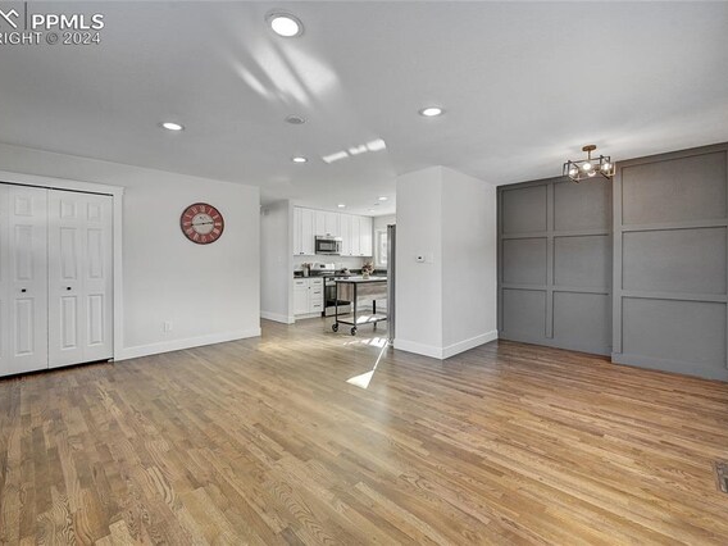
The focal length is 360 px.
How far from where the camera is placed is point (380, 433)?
8.04 feet

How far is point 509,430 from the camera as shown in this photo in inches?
100

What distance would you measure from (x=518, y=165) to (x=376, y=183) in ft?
6.35

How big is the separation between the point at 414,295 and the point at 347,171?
1.81 meters

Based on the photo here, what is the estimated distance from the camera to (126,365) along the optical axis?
396cm

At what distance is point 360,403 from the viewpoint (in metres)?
2.98

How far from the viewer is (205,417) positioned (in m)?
2.68

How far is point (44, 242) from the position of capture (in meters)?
3.66

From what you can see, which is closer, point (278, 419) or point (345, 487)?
point (345, 487)

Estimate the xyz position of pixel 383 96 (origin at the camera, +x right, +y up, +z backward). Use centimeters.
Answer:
(14, 125, -253)

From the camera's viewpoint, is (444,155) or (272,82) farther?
(444,155)

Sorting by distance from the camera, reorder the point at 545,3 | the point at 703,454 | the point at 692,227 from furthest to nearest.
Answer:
the point at 692,227 > the point at 703,454 > the point at 545,3

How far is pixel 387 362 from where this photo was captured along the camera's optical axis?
13.8 ft

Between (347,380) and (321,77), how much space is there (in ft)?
8.75

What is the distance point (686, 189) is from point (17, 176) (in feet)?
22.6

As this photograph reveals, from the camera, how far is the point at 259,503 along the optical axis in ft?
5.69

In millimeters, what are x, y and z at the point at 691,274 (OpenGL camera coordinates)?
(3431, -20, -3842)

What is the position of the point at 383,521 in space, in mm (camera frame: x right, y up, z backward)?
(88, -1130, -1624)

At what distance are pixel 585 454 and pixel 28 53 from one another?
4.03m

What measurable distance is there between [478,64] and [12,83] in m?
3.00

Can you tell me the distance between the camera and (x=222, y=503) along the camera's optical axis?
1730mm

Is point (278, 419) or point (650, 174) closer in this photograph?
point (278, 419)

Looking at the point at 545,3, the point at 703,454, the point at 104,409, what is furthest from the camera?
the point at 104,409
